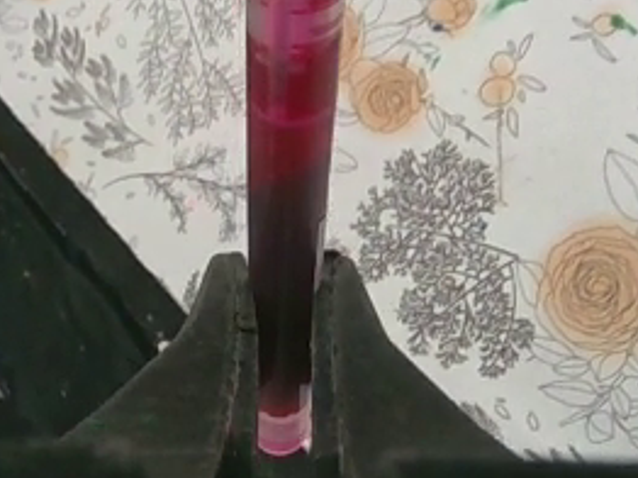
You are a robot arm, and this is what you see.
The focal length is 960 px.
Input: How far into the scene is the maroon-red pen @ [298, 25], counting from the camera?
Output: 9.2 centimetres
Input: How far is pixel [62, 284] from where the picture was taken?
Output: 42.3 centimetres
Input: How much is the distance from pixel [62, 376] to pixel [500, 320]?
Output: 19.6 centimetres
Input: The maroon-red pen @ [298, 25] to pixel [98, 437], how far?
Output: 4.2 centimetres
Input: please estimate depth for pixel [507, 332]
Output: 31.3 centimetres
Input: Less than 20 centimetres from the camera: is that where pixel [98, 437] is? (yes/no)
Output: yes
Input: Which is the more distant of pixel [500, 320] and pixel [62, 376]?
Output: pixel [62, 376]
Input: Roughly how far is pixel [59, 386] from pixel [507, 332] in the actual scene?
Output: 19.8 centimetres
